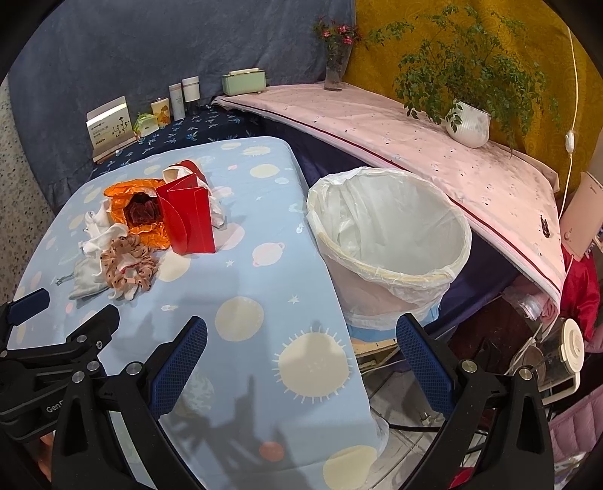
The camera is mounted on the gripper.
The estimated depth of the point at (189, 118) from the camera is 0.865 m.
The camera's distance to the point at (352, 327) comes out to 0.322 m.
Seen from the camera, the point at (300, 216) lies at a depth of 0.319 m.
Measured from the camera, the point at (204, 171) is 0.415 m away.
